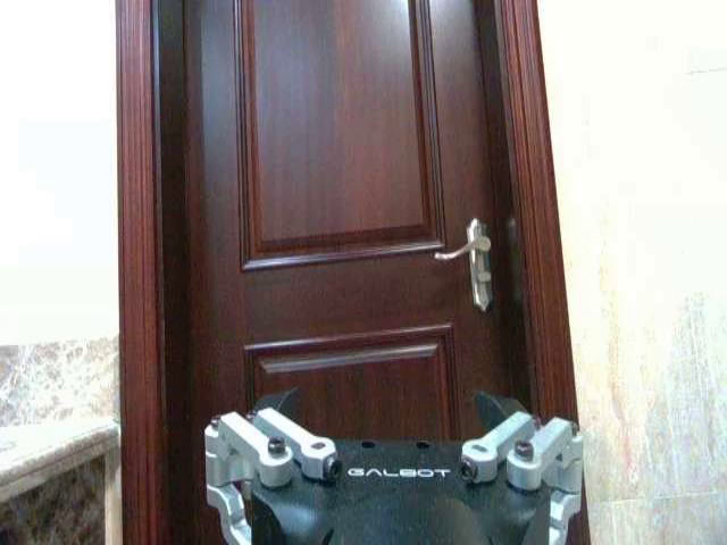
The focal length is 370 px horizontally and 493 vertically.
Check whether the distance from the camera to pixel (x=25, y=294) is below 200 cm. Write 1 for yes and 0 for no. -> 1
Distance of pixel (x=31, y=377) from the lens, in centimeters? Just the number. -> 67.3
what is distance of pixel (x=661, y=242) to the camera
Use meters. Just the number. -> 0.697
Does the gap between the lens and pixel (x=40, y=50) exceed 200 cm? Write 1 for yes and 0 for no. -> 0
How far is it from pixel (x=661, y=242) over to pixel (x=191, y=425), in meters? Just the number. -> 0.970
